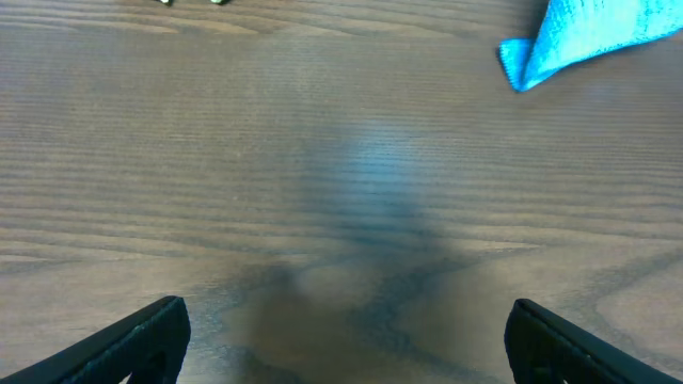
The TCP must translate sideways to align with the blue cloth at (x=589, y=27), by nineteen centimetres right.
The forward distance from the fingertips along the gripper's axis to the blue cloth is twenty-three centimetres.
